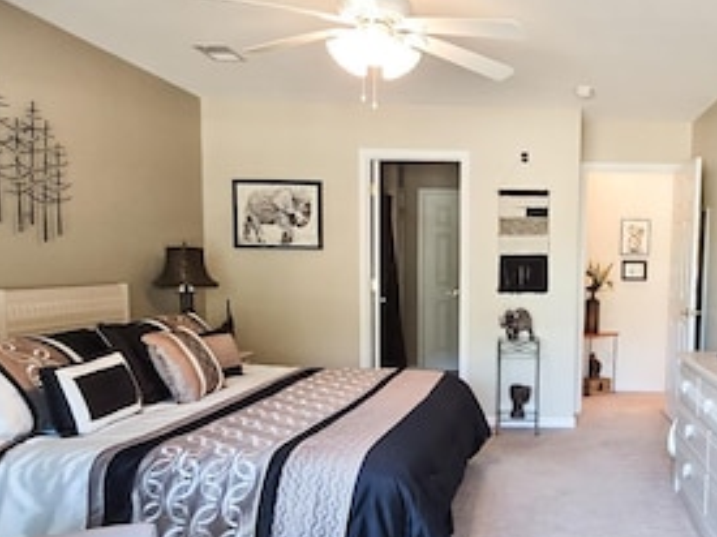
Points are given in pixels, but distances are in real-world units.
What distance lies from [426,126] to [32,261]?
267 centimetres

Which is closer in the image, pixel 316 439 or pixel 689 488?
pixel 316 439

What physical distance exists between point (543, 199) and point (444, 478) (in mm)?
2904

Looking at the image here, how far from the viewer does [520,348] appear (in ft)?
16.2

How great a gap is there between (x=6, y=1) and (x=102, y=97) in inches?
29.1

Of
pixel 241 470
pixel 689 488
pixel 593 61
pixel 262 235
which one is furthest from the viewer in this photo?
pixel 262 235

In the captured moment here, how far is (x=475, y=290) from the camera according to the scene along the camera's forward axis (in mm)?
5045

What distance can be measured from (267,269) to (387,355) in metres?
1.35

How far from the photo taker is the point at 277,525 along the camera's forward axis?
7.15 ft

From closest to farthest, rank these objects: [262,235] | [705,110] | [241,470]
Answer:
[241,470], [705,110], [262,235]

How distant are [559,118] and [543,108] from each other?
146 millimetres

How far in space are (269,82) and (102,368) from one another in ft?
8.09

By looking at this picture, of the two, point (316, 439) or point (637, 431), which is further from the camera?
point (637, 431)

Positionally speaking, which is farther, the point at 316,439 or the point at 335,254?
the point at 335,254

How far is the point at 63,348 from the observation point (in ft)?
10.5

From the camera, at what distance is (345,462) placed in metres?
2.22

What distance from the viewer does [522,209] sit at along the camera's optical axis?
4923 mm

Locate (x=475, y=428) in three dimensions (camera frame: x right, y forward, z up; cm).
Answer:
(67, 346, -90)

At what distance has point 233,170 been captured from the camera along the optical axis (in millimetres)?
5420

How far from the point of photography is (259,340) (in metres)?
5.42

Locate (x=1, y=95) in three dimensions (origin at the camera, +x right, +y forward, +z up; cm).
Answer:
(-158, 374, 79)

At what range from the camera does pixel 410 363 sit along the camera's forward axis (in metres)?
6.15

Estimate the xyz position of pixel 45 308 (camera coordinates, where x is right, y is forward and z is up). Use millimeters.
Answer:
(-1477, 3819, -238)
